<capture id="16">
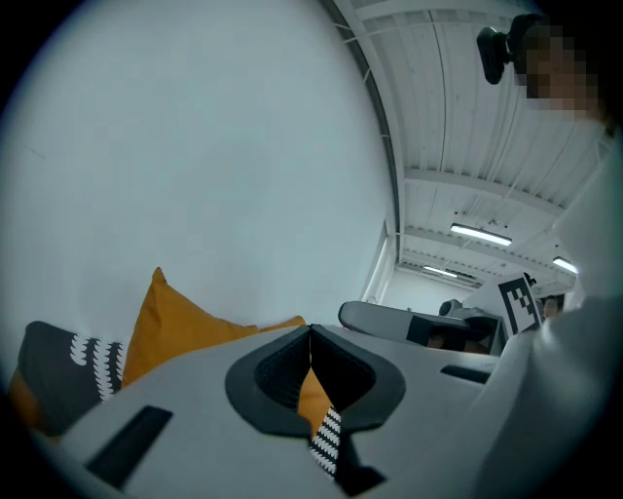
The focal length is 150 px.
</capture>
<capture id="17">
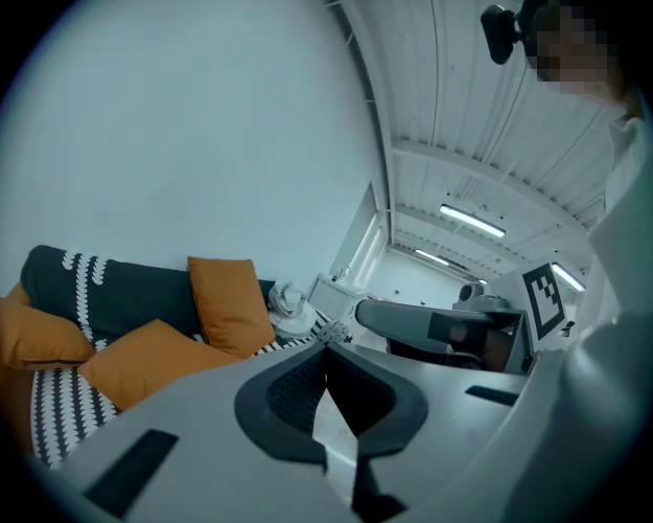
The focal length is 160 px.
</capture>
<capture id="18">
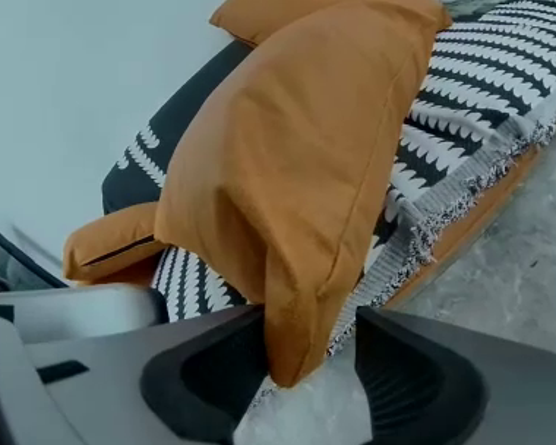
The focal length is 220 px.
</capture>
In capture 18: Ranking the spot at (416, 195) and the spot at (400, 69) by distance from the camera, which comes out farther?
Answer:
The spot at (416, 195), by depth.
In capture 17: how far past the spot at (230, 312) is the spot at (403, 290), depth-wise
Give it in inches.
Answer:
The gap is 172.7 in.
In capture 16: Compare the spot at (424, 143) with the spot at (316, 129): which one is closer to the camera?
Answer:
I'd say the spot at (316, 129).
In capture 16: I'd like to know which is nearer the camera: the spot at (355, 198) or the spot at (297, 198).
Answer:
The spot at (297, 198) is nearer.
